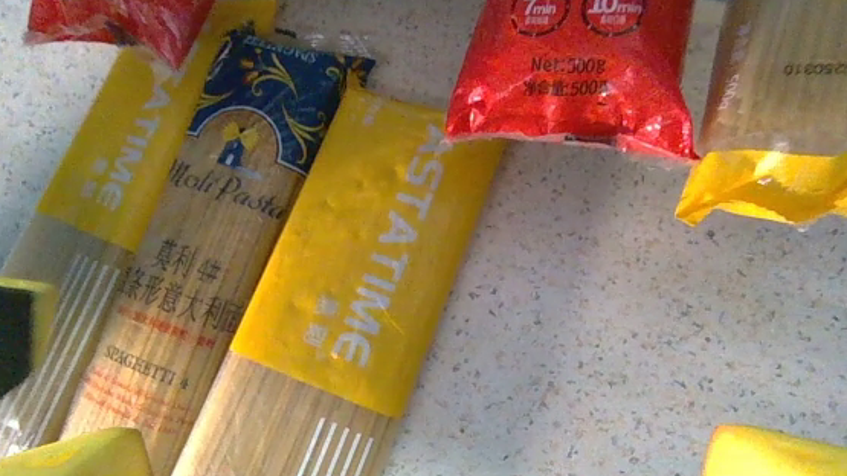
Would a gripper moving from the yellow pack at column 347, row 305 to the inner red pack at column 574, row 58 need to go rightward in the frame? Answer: Yes
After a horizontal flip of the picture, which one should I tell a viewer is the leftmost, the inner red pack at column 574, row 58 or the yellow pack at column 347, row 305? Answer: The inner red pack
